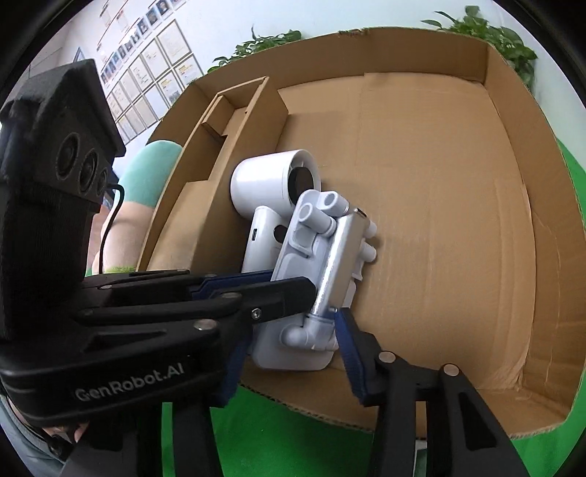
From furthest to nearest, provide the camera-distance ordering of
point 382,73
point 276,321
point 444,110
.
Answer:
point 382,73 → point 444,110 → point 276,321

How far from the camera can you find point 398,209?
16.0cm

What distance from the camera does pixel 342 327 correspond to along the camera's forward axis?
100 mm

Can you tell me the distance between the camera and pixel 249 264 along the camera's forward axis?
157 millimetres

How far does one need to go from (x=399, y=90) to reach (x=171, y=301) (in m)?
0.301

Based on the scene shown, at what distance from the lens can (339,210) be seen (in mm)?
122

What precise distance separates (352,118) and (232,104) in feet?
0.498

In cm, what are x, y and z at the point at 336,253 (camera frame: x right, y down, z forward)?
(2.4, 0.0, 12.2)

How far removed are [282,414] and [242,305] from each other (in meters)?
0.114

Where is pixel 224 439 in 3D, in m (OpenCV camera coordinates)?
(-0.058, 0.154, 0.135)

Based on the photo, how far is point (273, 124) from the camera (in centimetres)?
21.7

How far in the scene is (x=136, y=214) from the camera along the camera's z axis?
179 millimetres

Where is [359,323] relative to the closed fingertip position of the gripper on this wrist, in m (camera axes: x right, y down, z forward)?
(0.045, 0.012, 0.019)

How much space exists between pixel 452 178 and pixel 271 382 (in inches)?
7.91

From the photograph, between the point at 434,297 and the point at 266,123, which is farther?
the point at 266,123

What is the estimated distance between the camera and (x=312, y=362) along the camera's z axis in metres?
0.128

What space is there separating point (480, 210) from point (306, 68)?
276mm

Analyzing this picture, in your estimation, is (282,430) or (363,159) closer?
(282,430)

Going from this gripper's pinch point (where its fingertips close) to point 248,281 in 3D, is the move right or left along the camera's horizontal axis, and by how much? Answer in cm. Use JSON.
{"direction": "left", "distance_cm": 2.6}

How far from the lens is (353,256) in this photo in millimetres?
128

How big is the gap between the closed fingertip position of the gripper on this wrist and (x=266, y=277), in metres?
0.029

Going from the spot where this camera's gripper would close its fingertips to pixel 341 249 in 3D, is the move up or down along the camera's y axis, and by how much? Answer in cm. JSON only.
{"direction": "up", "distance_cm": 3.9}

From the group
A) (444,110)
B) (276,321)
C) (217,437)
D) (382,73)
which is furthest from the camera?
(382,73)

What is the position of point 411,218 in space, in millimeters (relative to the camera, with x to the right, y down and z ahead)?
(89, -27, 154)

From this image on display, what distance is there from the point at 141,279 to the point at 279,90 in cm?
32.3

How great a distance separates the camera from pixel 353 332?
0.301 feet

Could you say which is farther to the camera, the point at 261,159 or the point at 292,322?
the point at 261,159
